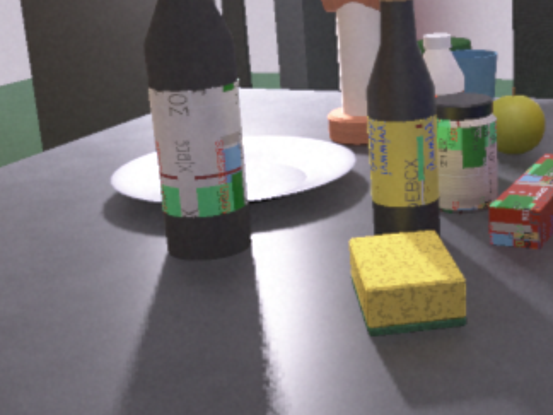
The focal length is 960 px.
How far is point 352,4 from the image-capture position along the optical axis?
1.163 meters

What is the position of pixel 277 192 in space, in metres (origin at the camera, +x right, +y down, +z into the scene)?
(0.002, -0.016, 1.024)

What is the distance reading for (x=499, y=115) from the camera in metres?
1.075

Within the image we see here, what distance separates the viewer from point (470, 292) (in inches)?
28.93

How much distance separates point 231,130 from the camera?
0.837 meters

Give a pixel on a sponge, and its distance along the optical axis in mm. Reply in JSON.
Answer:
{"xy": [407, 284], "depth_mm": 669}

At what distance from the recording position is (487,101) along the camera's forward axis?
2.921 feet

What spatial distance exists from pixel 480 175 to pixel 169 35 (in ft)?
1.035

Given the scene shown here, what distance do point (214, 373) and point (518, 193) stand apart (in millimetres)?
343

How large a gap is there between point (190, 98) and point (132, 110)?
142.7 cm

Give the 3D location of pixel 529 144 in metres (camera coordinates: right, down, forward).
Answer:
(0.290, -0.072, 1.078)

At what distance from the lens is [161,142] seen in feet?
2.753

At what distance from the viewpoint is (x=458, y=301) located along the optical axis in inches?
26.49

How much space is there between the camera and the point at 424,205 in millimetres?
826
